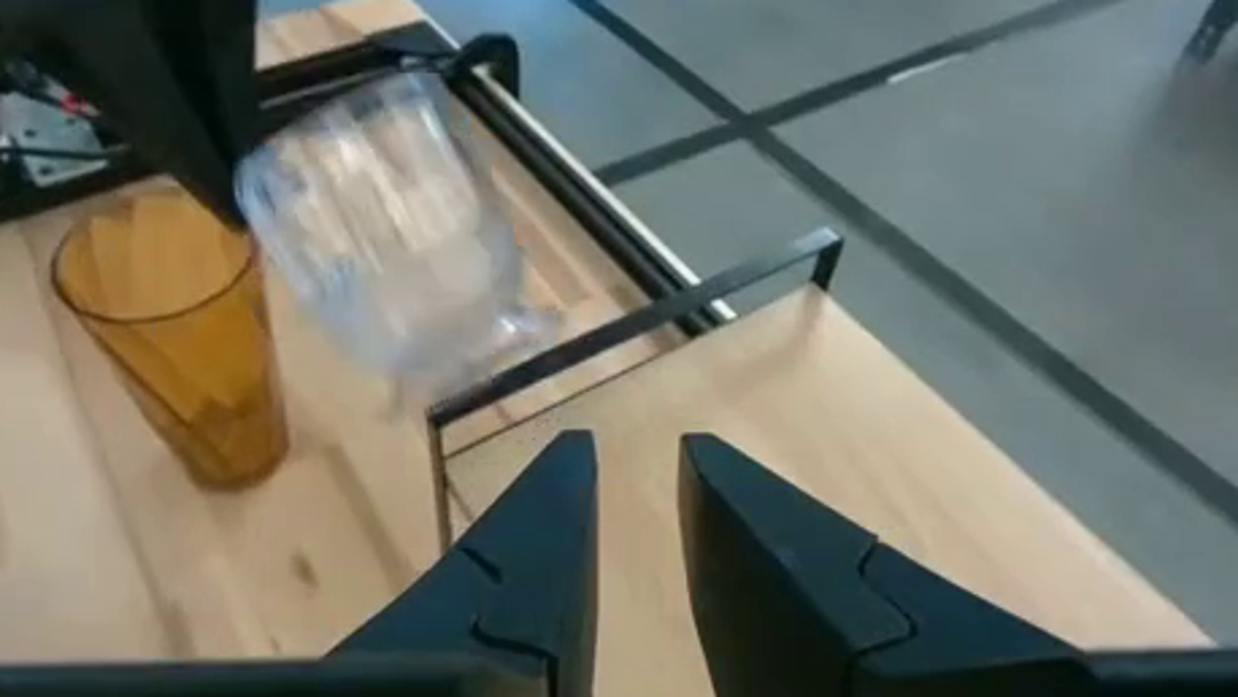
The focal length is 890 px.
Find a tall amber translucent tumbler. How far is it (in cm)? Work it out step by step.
Location: (155, 271)
Opposite edges: (112, 207), (285, 448)
Size in pixels = sqrt((285 - 112)^2 + (448 - 207)^2) = 297 px
Actual size: about 15.9 cm
Depth = focal length * actual size / size in pixels = 890 * 15.9 / 297 = 47.6 cm
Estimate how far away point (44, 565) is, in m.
0.459
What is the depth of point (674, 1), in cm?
269.9
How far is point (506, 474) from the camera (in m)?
0.340
